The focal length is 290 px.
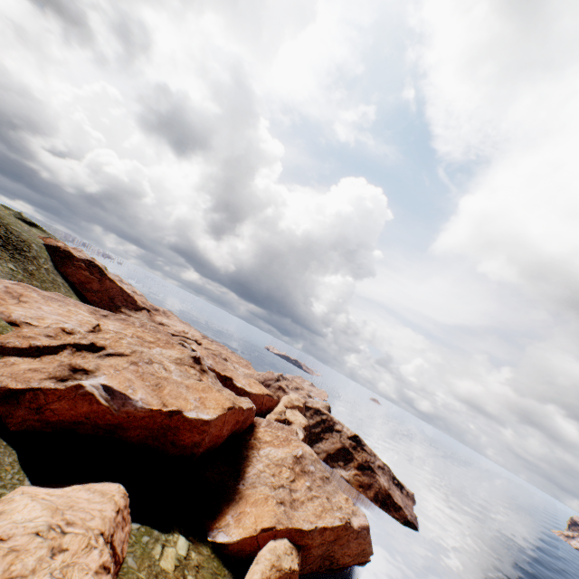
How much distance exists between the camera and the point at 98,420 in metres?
29.4

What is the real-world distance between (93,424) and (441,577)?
63833mm

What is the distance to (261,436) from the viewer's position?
54906 mm

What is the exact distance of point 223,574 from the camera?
28.8 meters

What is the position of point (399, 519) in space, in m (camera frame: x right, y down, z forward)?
(24.25, 50.80, 63.88)

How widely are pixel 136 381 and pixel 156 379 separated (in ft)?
16.5

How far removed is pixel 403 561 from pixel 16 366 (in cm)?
6468

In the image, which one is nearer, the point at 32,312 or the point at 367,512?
the point at 32,312

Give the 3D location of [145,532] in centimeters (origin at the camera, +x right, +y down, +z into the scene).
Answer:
(-1311, 2206, 2630)

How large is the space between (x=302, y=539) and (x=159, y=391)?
82.0 ft

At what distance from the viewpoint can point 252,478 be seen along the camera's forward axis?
137ft

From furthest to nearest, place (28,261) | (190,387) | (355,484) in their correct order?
(355,484)
(28,261)
(190,387)

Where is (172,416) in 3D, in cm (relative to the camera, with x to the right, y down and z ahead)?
(-1390, 1508, 3434)

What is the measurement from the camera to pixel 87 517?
20.5 metres

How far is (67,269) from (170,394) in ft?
147

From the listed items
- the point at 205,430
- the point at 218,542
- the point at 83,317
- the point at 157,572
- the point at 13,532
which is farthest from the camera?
the point at 83,317

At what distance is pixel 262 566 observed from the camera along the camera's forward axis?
27.9 metres

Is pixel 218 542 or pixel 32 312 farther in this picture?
pixel 32 312

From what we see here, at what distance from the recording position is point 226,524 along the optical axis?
109 feet

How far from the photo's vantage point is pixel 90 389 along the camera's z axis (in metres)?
27.5

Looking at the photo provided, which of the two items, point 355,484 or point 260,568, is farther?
point 355,484

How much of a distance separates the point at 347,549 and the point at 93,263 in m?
72.2

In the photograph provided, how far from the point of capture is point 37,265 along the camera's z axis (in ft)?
176
